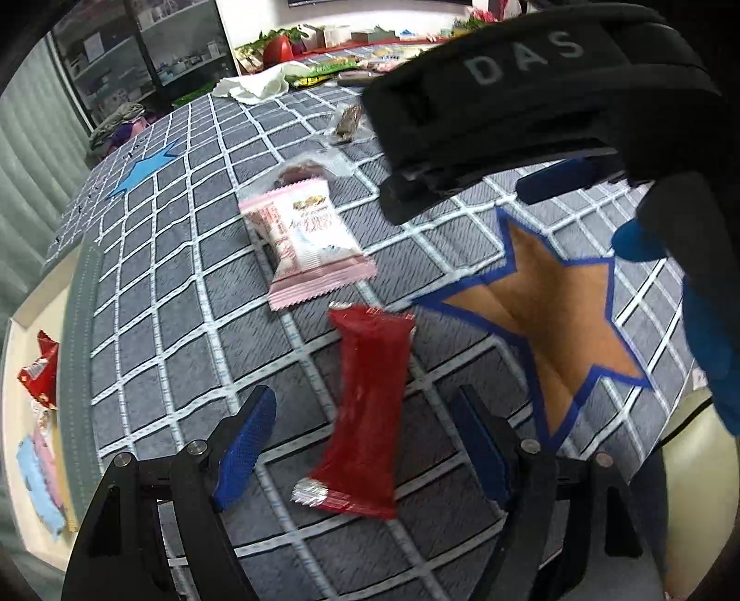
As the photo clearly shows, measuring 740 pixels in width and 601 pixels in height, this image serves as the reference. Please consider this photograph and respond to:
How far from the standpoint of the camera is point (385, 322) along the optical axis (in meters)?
0.13

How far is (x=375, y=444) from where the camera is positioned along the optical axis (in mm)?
104

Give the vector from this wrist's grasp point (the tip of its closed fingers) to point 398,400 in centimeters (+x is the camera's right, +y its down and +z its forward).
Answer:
(1.5, 0.0, -1.9)

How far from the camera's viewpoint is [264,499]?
102 mm

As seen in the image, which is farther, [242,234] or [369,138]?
[369,138]

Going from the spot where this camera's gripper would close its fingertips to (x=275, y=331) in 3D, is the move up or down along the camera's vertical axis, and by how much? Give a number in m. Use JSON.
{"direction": "up", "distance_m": 0.027}

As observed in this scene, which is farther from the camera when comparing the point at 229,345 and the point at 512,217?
the point at 512,217

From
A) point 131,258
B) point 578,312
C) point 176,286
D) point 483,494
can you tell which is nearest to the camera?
point 483,494

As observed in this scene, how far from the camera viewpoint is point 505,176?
18.2 cm

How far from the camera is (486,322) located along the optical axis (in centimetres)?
13.1

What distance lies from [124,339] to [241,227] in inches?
4.55

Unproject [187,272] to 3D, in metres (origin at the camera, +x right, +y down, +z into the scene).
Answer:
(-0.115, -0.028, 0.160)

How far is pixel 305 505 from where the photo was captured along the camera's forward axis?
10.1 centimetres

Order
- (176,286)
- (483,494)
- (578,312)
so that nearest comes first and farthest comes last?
(483,494)
(578,312)
(176,286)

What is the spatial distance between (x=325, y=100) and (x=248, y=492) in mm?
374

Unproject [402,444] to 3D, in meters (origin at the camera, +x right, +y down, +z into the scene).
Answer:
(0.016, 0.054, 0.111)

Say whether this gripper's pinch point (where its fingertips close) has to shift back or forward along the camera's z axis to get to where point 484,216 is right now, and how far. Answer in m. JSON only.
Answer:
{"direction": "forward", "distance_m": 0.032}

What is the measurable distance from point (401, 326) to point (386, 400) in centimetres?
3.4

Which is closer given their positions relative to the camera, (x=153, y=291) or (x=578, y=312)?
(x=578, y=312)

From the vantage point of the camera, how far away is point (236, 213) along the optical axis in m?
0.18

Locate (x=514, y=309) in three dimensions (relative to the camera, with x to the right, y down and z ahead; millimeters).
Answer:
(78, -3, 133)

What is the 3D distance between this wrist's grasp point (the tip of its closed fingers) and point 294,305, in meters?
0.05

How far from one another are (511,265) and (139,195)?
1.150 feet

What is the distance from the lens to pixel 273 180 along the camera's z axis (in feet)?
0.56

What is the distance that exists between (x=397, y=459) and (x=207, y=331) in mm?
117

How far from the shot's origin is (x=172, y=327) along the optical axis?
144 millimetres

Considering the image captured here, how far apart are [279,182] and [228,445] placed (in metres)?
0.16
